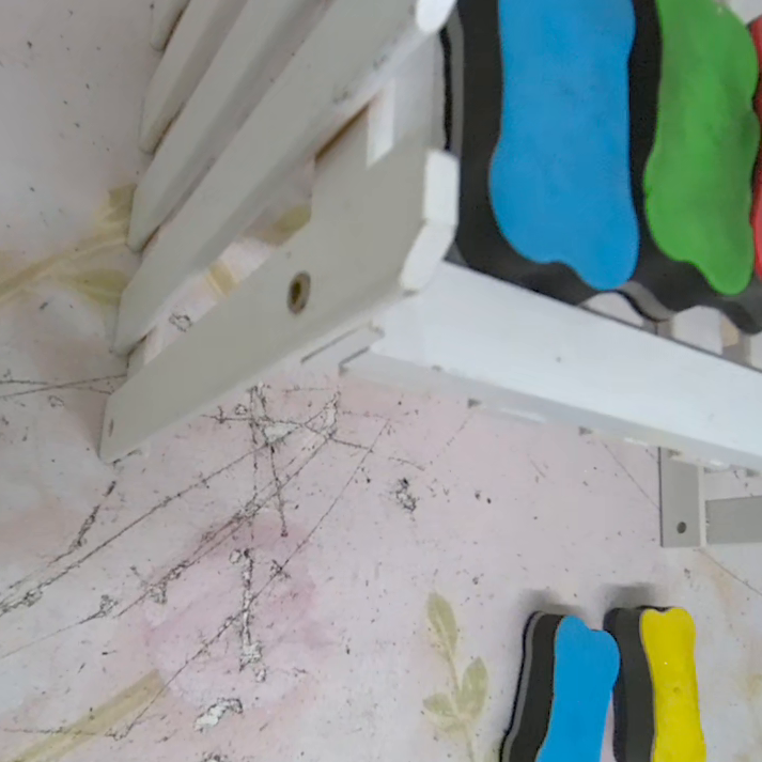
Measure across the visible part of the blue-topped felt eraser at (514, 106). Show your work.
Real span ~ 3.7 cm
Edges: (453, 108), (629, 104)
Span in pixels = sqrt((629 - 453)**2 + (108 - 104)**2) = 176 px
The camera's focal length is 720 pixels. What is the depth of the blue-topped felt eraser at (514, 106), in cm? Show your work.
Distance = focal length * real span / span in pixels = 720 * 3.7 / 176 = 15.1 cm
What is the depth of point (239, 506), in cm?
26.3
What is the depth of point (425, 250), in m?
0.10
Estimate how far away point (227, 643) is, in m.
0.25
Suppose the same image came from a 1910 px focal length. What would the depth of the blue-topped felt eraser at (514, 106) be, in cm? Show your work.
Distance = focal length * real span / span in pixels = 1910 * 3.7 / 176 = 40.2 cm
